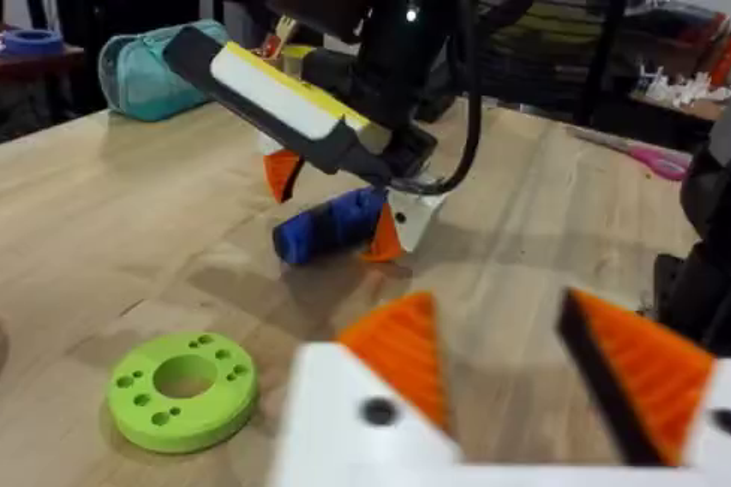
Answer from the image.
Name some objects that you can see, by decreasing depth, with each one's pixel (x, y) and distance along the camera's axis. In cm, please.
1. blue tape roll: [17, 42], 117.6 cm
2. pink scissors: [665, 165], 80.8 cm
3. teal pencil case: [135, 79], 68.6 cm
4. green round disc: [178, 392], 35.6 cm

